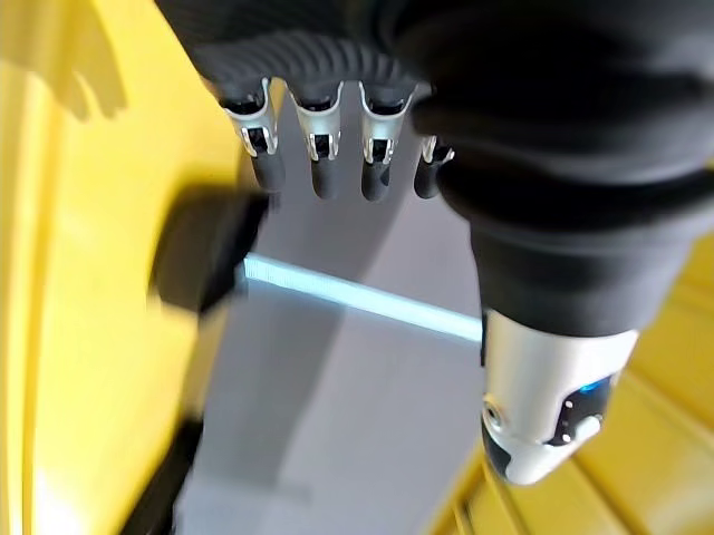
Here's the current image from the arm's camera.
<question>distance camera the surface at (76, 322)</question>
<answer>0.204 m</answer>
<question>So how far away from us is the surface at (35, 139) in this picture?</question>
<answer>0.138 m</answer>
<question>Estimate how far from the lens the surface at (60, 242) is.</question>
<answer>0.170 m</answer>
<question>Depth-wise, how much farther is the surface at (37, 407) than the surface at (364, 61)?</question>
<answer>0.121 m</answer>
